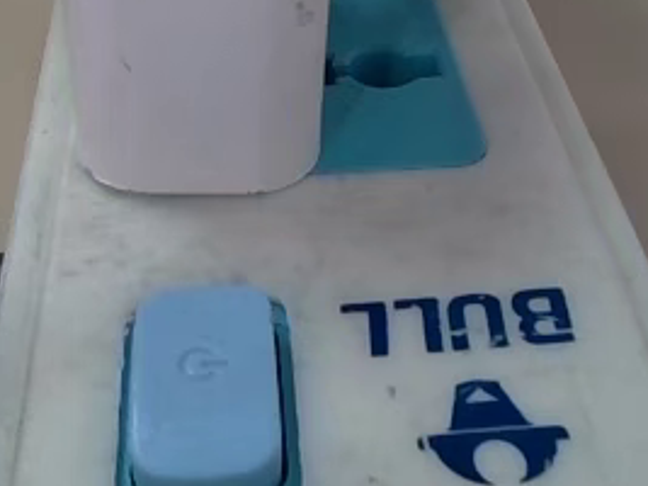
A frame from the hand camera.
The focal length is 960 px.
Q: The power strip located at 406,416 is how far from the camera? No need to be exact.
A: 7 centimeters
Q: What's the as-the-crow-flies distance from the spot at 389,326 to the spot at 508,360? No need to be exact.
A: 1 centimeter
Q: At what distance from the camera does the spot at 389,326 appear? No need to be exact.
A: 8 centimeters
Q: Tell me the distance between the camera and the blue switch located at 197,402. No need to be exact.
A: 7 centimeters
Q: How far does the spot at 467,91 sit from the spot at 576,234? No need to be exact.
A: 2 centimeters
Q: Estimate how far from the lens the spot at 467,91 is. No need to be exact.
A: 10 centimeters
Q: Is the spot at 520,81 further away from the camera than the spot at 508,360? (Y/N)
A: Y
